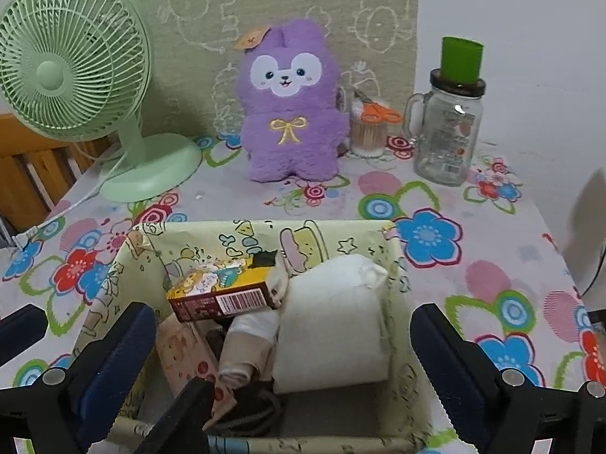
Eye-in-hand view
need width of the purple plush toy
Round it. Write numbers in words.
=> Twelve centimetres.
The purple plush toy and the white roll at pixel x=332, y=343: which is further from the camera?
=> The purple plush toy.
